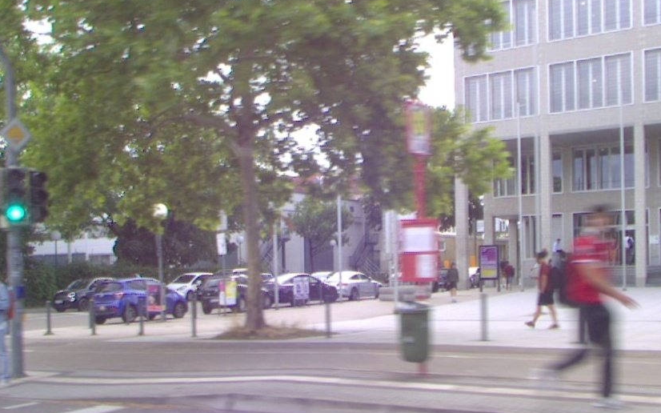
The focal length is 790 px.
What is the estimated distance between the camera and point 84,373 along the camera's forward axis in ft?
40.2

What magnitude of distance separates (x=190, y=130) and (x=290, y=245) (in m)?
54.9

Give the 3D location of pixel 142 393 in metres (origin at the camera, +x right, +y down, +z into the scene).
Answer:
(-2.37, 2.26, 9.69)

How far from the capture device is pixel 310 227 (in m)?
67.9

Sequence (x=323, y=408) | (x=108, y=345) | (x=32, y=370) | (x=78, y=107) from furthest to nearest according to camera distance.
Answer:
(x=78, y=107) → (x=108, y=345) → (x=32, y=370) → (x=323, y=408)

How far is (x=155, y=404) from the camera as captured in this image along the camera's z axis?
931 centimetres

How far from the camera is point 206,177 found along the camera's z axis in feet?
68.3

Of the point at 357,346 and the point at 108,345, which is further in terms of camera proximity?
the point at 108,345

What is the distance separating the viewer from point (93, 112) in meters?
16.7

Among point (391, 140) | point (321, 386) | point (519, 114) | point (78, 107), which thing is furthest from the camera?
point (519, 114)

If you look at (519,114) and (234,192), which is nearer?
(234,192)

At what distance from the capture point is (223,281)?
29084 millimetres

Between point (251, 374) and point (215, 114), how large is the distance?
36.0 ft

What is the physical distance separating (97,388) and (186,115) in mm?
10146

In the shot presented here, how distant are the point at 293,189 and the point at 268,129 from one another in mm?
1642

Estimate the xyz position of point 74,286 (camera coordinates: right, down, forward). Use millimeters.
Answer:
(-13820, 4141, 41938)

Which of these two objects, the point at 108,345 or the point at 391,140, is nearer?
the point at 391,140

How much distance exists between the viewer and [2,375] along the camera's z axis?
11596mm

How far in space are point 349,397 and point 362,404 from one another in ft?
1.19

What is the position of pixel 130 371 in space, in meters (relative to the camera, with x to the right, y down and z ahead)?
(-3.14, 2.49, 12.11)

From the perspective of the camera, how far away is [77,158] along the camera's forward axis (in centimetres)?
1712

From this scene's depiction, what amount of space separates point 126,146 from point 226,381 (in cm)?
1086

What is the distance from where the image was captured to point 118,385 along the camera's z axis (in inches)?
421
